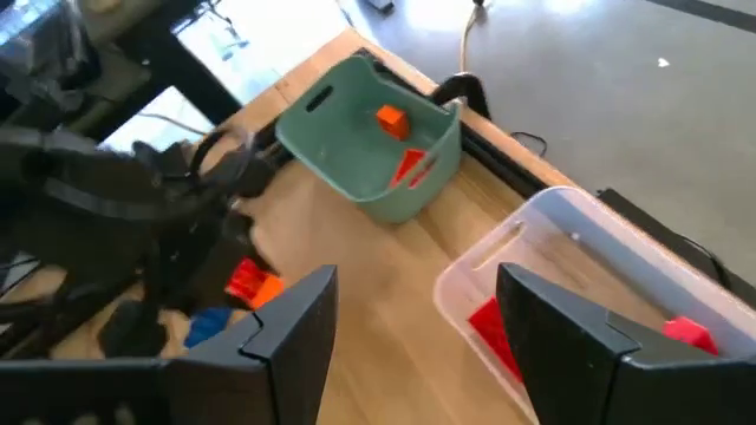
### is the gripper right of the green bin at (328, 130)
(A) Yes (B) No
(A)

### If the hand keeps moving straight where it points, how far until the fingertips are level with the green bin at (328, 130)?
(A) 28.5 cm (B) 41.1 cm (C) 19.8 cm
(B)

